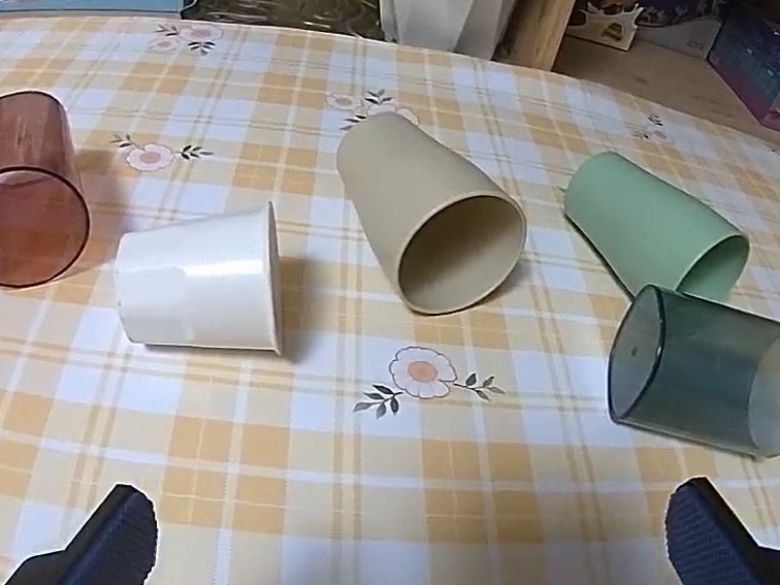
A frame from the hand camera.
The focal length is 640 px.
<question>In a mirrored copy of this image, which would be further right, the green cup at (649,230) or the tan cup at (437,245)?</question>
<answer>The tan cup</answer>
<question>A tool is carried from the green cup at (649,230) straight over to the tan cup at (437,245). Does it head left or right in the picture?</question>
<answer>Left</answer>
